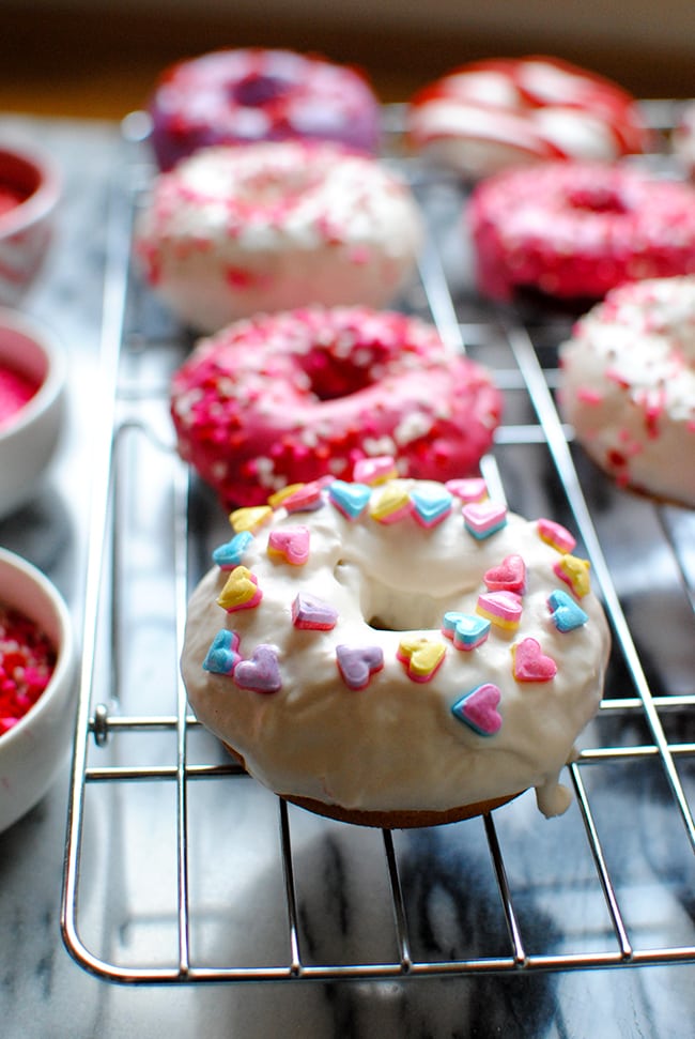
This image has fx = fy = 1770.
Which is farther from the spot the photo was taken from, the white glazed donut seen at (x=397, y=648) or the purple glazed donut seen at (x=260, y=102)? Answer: purple glazed donut
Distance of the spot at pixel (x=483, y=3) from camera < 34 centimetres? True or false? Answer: False.
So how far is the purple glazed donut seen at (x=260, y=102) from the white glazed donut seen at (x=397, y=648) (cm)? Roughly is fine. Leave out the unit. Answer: 30
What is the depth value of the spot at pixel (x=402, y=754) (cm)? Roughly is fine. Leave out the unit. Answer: 36
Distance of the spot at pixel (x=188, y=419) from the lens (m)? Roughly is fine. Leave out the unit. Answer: 0.46
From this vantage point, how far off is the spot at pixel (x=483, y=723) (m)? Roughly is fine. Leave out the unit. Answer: 0.36
